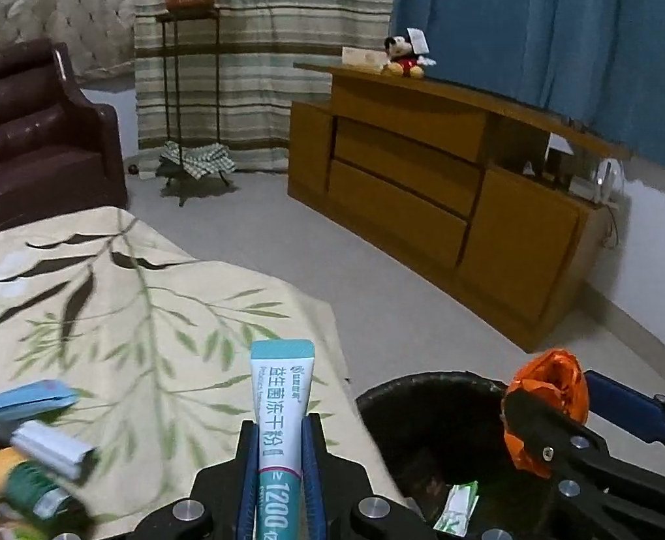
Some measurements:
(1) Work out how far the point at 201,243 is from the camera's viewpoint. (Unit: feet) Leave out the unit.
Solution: 5.0
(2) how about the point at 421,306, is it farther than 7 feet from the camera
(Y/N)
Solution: N.
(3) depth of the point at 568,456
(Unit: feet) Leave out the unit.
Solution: 0.3
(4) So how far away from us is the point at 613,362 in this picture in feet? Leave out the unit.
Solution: 3.9
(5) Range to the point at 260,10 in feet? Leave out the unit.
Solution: 5.8
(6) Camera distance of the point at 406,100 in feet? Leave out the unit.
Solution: 4.0
